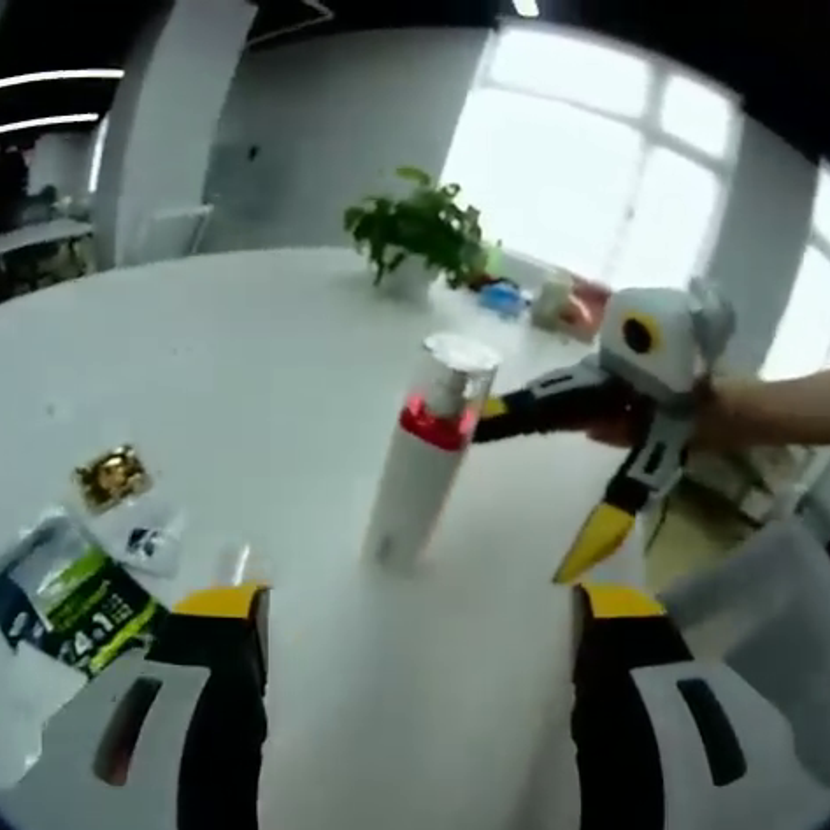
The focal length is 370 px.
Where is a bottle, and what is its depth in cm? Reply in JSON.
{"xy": [439, 413], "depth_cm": 19.0}
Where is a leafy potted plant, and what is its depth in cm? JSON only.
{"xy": [416, 237], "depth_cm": 79.5}
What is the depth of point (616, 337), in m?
0.21
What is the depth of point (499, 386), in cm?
59.5
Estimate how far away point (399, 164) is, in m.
2.13
